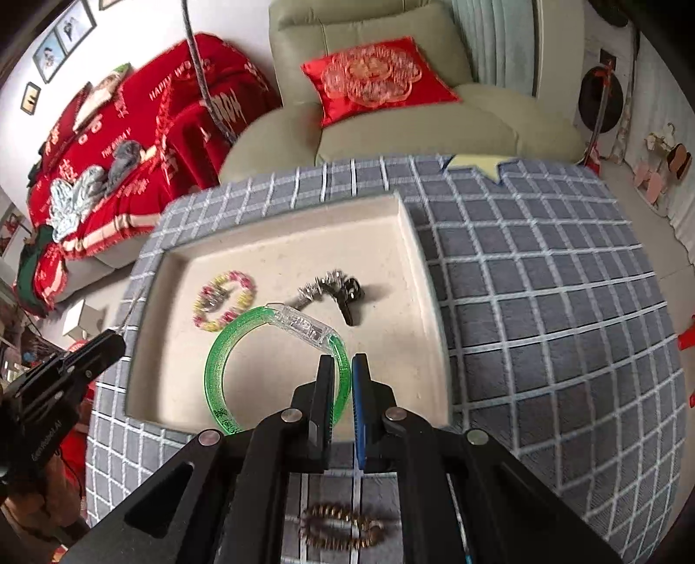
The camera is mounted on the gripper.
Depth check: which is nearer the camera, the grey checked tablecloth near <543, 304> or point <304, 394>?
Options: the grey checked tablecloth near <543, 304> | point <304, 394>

point <304, 394>

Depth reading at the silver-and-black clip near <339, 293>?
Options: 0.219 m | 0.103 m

0.219 m

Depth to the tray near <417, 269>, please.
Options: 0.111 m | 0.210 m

0.210 m

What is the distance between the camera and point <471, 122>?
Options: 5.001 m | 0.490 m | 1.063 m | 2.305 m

0.490 m

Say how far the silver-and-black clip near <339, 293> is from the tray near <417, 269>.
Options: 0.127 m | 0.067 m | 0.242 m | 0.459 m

0.067 m

